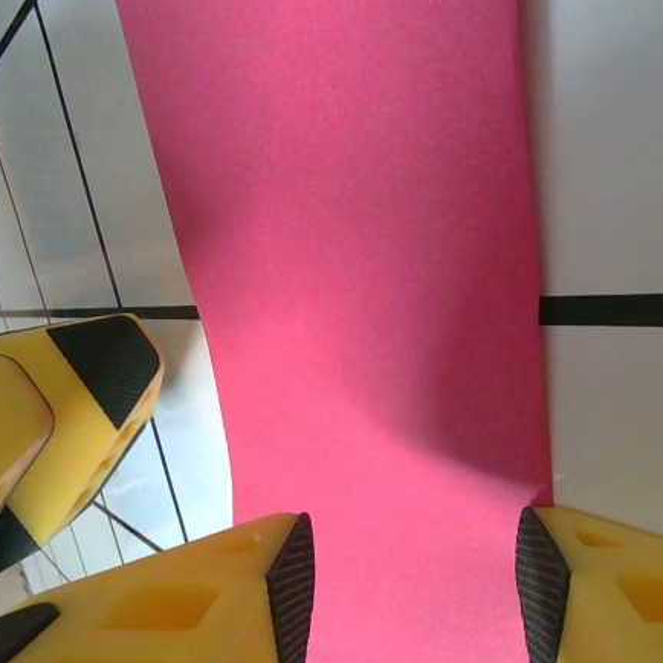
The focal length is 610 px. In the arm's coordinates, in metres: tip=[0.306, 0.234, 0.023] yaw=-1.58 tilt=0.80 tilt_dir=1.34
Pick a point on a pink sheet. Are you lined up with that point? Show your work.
Pink sheet: pixel (332, 90)
Going straight down, the gripper lands at: (470, 507)
Gap right in the picture ≈ -0.028 m
Gap up in the picture ≈ 0.068 m
Picture right, in the arm's axes = (cos(yaw), sin(yaw)) = (cos(-1.58), sin(-1.58)) = (-0.009, -1.000)
Picture up, in the arm's axes = (-sin(yaw), cos(yaw)) = (1.000, -0.009)
Move = gap right × picture right + gap up × picture up = -0.028 × (-0.009, -1.000) + 0.068 × (1.000, -0.009) = (0.068, 0.027) m
Goal = tip + move = (0.306, 0.234) + (0.068, 0.027) = (0.374, 0.261) m
Length of the move = √(0.068² + 0.027²) = 0.073 m
Lined up (within 0.02 m)? 0.073 ≥ 0.02, so no
